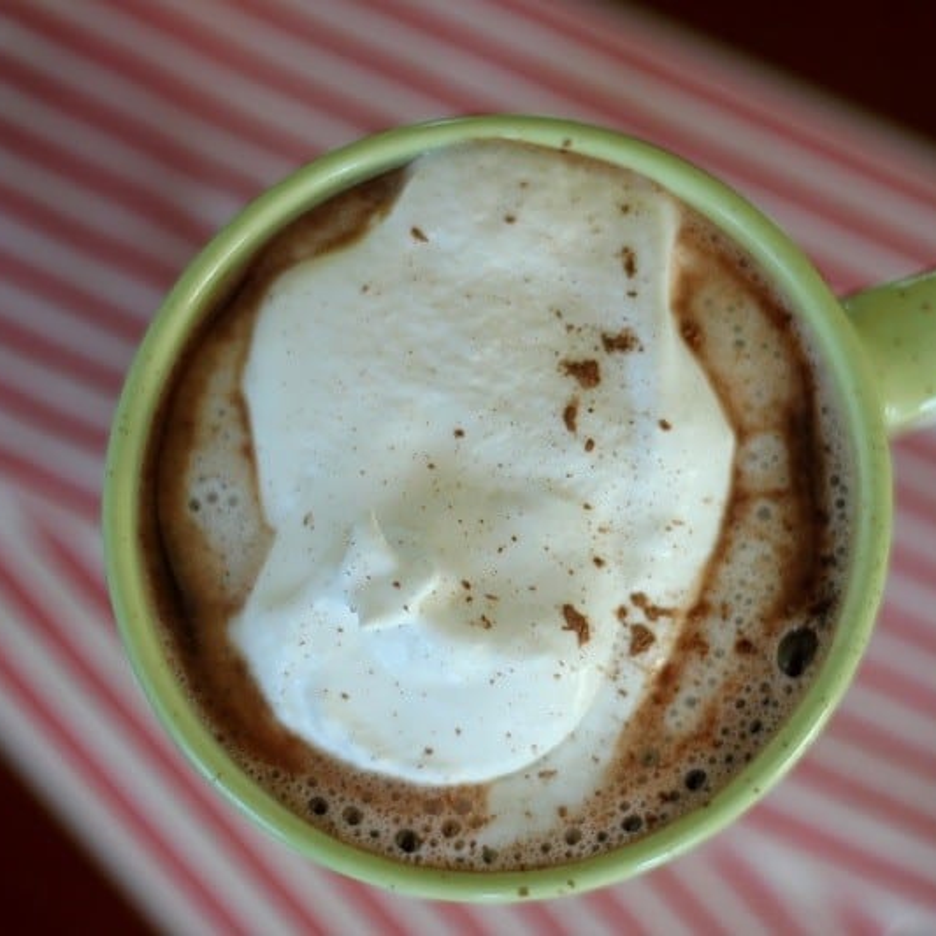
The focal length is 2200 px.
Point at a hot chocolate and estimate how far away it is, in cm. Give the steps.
Location: (496, 511)
Edge pixels: (406, 859), (585, 158)
Span in the image = √((585 - 406)² + (859 - 158)²) = 723 px
Actual span ≈ 8.2 cm
Distance from the camera = focal length · actual span / span in the image = 2200 · 8.2 / 723 = 25.0 cm
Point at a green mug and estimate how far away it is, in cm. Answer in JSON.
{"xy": [854, 341], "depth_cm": 25.0}
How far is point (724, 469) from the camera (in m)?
0.25
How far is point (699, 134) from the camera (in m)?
0.33
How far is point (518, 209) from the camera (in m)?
0.25
